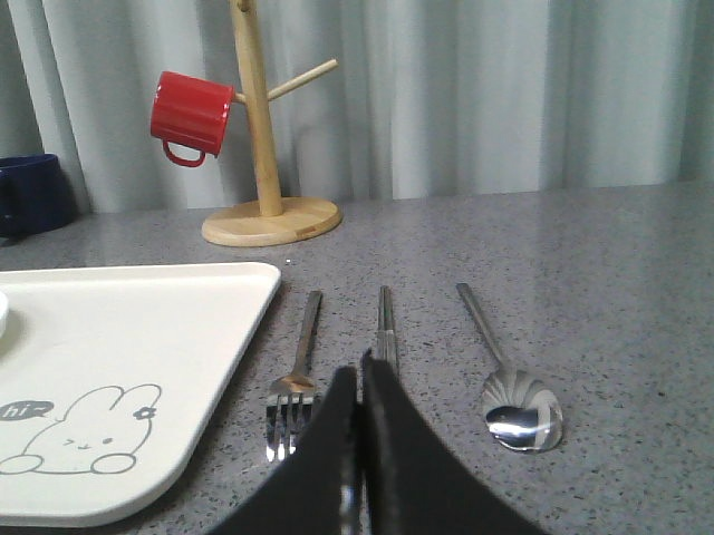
Is the target, the fork at 292,385, left or right of where the fingers are?
left
how far left or right do the fingers have to go to be in line with the chopsticks at 385,322
[millimetres]
17 right
Which way must you shift to be aligned with the spoon at 509,385: left or right?
right
Tell me whether the jaws would still fall short of the spoon at 509,385 once pushed 200 millimeters along their axis. Yes or no?
no
Along the approach direction, how far must the gripper still advance to reach the fork at 292,385, in millimetres? Leave out the unit.
142
